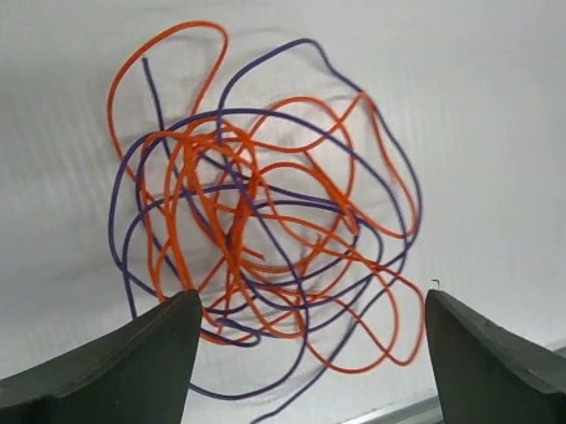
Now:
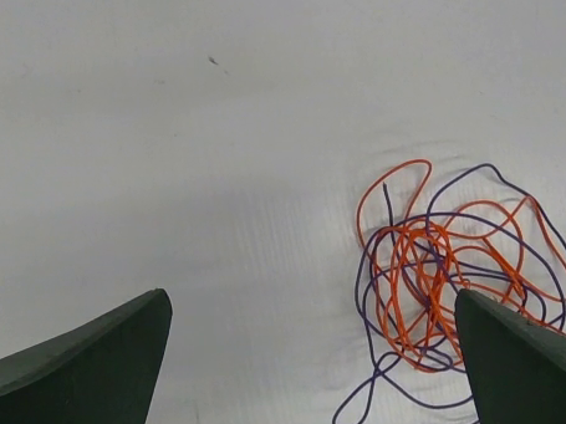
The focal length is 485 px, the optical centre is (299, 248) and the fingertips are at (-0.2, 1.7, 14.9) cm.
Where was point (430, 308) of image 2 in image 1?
[230, 253]
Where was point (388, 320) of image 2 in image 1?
[167, 274]
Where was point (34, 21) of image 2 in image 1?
out of view
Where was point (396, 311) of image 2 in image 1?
[178, 261]
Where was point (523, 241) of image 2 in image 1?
[355, 157]
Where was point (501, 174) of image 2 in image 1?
[329, 59]
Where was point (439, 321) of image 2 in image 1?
[244, 270]
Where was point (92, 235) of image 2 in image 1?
out of view
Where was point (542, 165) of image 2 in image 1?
[381, 52]
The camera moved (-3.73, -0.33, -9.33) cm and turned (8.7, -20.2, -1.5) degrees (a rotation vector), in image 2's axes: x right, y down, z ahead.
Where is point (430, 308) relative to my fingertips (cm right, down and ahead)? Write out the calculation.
Match in image 1: (230, 253)
Lens distortion: small
With the camera's turn undone = (230, 253) rotated by (-8.7, 20.2, 1.5) degrees = (402, 329)
Disparity in x = 402 - 430 = -28 px
Pixels from centre = 402 - 299 = 103 px
Depth = (focal length × move right - pixels from centre × move ahead) / disparity = (485 × (-3.73) - 103 × (-9.33)) / (-28) = (-1809.05 - (-960.99)) / (-28) = -848.06 / (-28) = 30.3 cm
Right of the camera = (x - centre x) × depth / focal length = (430 - 299) × 30.3 / 485 = 8.2 cm
Down from the camera = (y - centre y) × depth / focal length = (308 - 248) × 30.3 / 485 = 3.7 cm
Offset = (right, down, depth) - fingertips = (8.2, 3.7, 30.3) - (-0.2, 1.7, 14.9) = (8.4, 2.0, 15.4) cm
Between the fingers? no
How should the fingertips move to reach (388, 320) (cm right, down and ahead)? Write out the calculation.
Match in image 1: (167, 274)
Lens distortion: small
With the camera's turn undone = (167, 274) rotated by (-8.7, 20.2, 1.5) degrees = (339, 347)
Disparity in x = 339 - 388 = -49 px
Pixels from centre = 339 - 299 = 40 px
Depth = (focal length × move right - pixels from centre × move ahead) / disparity = (485 × (-3.73) - 40 × (-9.33)) / (-49) = (-1809.05 - (-373.2)) / (-49) = -1435.85 / (-49) = 29.3 cm
Right of the camera = (x - centre x) × depth / focal length = (388 - 299) × 29.3 / 485 = 5.4 cm
Down from the camera = (y - centre y) × depth / focal length = (320 - 248) × 29.3 / 485 = 4.3 cm
Offset = (right, down, depth) - fingertips = (5.4, 4.3, 29.3) - (-0.2, 1.7, 14.9) = (5.6, 2.6, 14.4) cm
Between the fingers? no
